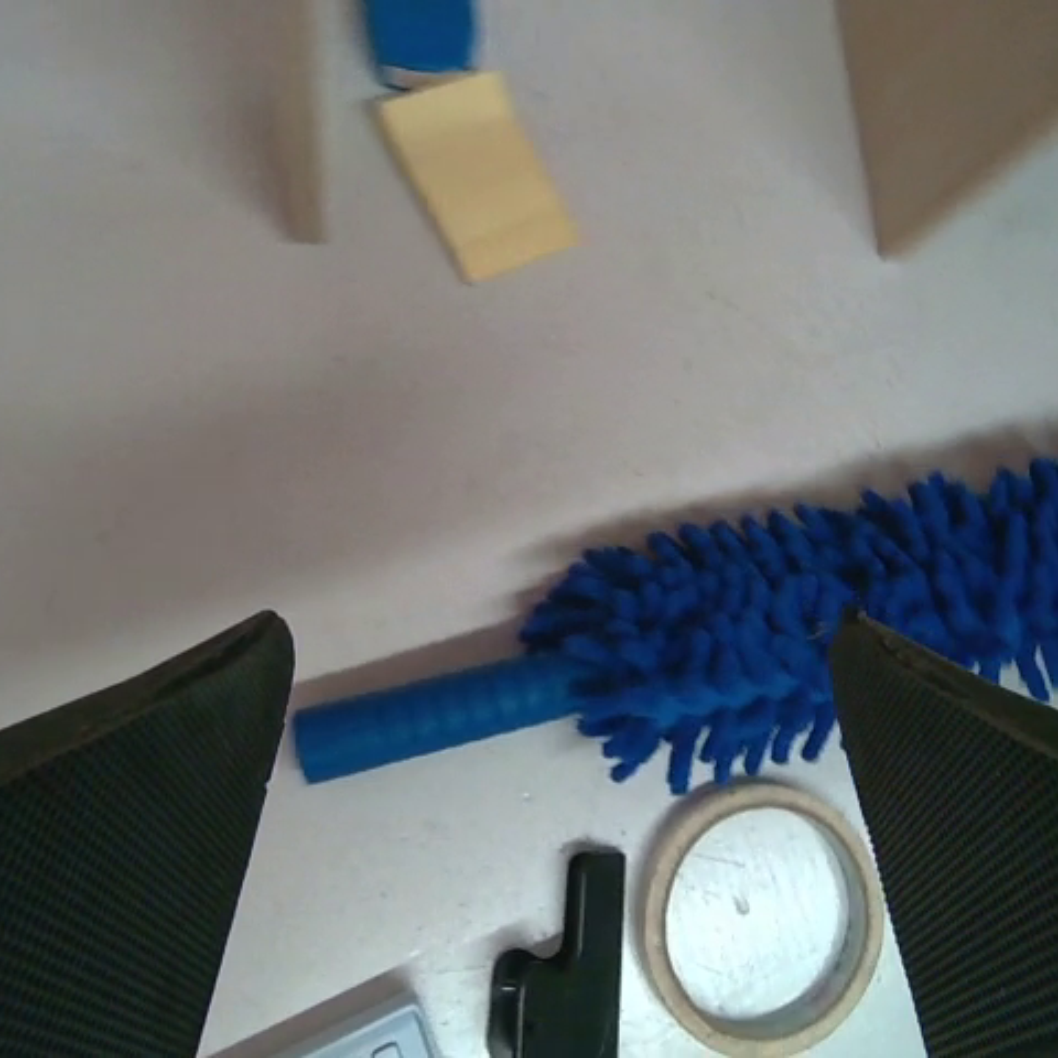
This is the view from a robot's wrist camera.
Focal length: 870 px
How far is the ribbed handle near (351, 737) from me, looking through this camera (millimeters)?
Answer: About 272 millimeters.
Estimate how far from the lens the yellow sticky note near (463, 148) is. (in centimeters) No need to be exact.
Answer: About 33 centimeters.
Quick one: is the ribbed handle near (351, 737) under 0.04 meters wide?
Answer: Yes.
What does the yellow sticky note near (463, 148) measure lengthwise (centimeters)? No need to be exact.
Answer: About 7 centimeters.
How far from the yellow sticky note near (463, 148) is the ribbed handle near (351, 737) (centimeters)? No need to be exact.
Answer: About 22 centimeters.
